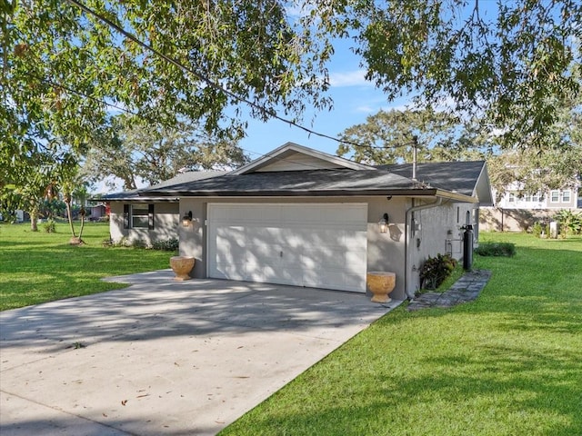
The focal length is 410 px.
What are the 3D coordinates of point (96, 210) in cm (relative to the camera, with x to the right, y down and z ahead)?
(-2884, -115, 6069)

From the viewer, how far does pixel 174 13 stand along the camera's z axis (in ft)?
20.9

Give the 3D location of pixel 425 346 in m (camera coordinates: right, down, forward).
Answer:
(1.75, 1.68, 5.34)

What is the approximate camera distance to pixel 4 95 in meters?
4.87

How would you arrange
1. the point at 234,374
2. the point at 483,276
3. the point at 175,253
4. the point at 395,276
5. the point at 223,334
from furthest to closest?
the point at 175,253
the point at 483,276
the point at 395,276
the point at 223,334
the point at 234,374

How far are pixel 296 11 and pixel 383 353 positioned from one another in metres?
5.52

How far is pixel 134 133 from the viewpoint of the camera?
26578 millimetres

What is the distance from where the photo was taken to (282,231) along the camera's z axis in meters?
9.64

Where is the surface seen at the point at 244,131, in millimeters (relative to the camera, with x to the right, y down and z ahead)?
(-900, -1669, 7852)

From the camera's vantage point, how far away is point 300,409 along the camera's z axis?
3.66 m

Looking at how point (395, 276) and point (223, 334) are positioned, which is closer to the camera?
point (223, 334)

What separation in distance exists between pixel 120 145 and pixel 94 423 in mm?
26060

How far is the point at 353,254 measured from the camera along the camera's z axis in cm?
881

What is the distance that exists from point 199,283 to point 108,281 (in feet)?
7.75

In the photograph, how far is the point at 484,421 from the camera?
3.47m

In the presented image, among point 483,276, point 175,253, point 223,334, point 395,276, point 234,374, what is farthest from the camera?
point 175,253

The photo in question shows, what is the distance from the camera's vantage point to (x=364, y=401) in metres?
3.78

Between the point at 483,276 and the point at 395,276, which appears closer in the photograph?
the point at 395,276

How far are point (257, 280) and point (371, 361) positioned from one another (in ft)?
17.9

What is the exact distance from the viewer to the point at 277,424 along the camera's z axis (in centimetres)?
341

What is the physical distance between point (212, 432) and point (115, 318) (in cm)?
403

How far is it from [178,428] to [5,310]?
556 cm

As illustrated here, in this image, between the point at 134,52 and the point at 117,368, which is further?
the point at 134,52
